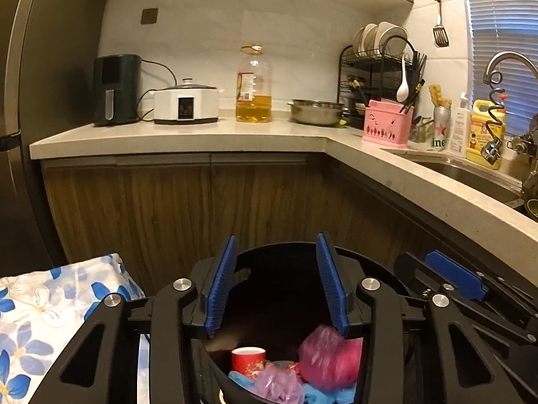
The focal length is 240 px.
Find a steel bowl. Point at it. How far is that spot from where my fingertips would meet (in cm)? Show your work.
Where the fingertips would meet: pixel (277, 243), depth ≈ 13.1 cm
Steel bowl: pixel (305, 111), depth ≈ 105.5 cm
Forward = object depth − fingertip depth = 105.5 − 13.1 = 92.4 cm
Right of the fingertips ≈ 12.4 cm
Down from the fingertips ≈ -34.5 cm
Total distance = √(forward² + right² + down²) = √(92.4² + 12.4² + (-34.5)²) = 99.4 cm
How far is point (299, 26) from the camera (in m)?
1.111
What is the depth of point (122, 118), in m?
0.811
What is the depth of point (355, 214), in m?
0.609
